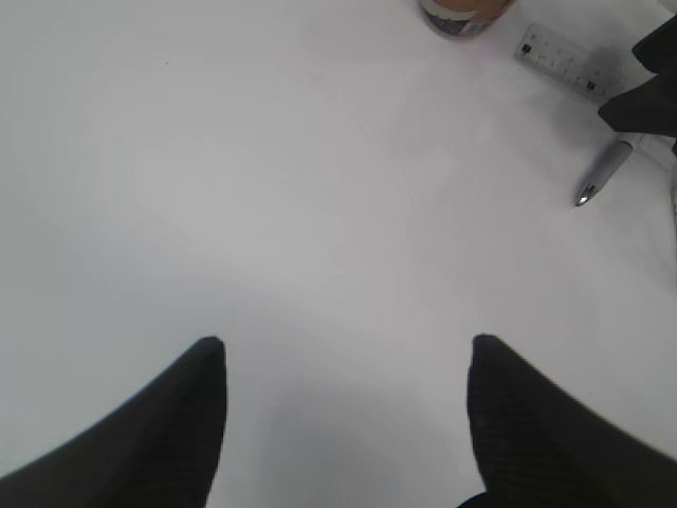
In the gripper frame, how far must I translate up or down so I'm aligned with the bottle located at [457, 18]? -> up 8.2 cm
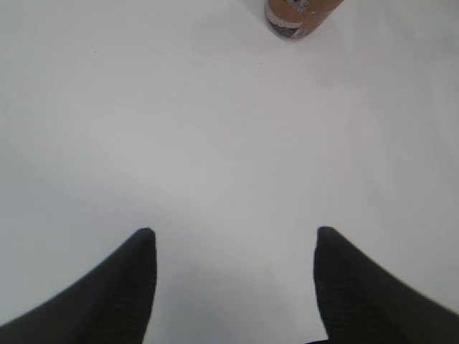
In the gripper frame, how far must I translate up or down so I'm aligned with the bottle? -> up 7.7 cm
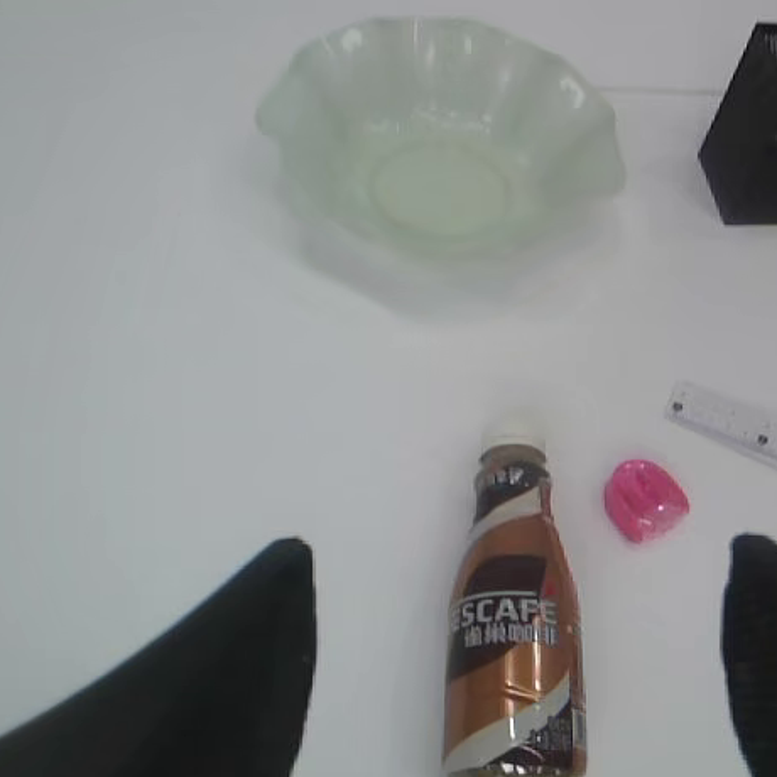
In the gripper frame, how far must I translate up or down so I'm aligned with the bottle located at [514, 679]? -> down 15.2 cm
